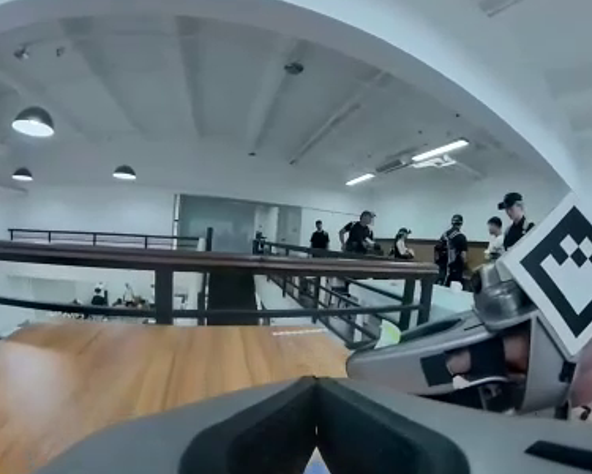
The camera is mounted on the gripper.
> The spot at pixel (475,362) or the spot at pixel (509,160), farther from camera?
spot at pixel (509,160)
> Tell me the distance from the viewpoint to the spot at pixel (221,226). (in feet) A rough figure will do. Number only.
22
> For the spot at pixel (452,319) and the spot at pixel (460,112), which is farther from the camera?
spot at pixel (460,112)
> How much distance separates the camera from the spot at pixel (409,146)? (in feet) A rough figure will do. Number only.
16
> In this picture, how far from the camera is the spot at pixel (351,147)? (in feet) A rough figure will do. Number only.
18
